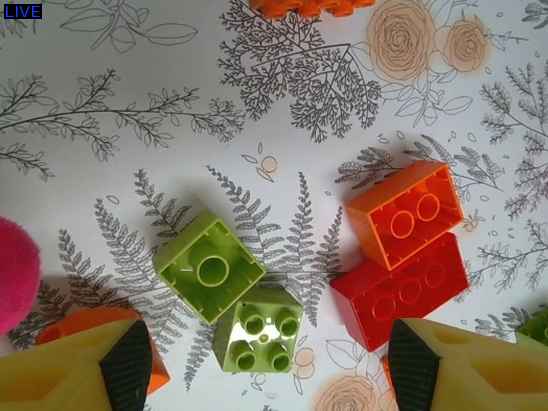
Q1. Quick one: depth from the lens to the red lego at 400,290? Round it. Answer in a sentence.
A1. The distance from the camera to the red lego at 400,290 is 8in.

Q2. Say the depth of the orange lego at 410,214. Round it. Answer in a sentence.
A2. The range from the camera to the orange lego at 410,214 is 7in.

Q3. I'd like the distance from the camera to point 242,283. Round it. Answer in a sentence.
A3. The depth of point 242,283 is 7in.

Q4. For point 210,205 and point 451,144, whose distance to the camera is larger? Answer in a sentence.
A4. Ranking point 210,205 and point 451,144 by depth, the farther comes out as point 451,144.

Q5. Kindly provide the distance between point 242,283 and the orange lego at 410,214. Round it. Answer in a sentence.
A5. The actual distance between point 242,283 and the orange lego at 410,214 is close to 3in.

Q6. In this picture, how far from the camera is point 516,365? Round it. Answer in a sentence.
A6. The z-distance from the camera to point 516,365 is 3in.

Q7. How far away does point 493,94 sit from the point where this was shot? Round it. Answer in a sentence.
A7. From where the picture was taken, point 493,94 is about 9in away.

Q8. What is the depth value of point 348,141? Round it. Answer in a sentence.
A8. Looking through the camera, point 348,141 is about 8in away.

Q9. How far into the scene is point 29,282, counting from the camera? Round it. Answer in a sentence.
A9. Along the camera's viewing axis, point 29,282 is 4in out.

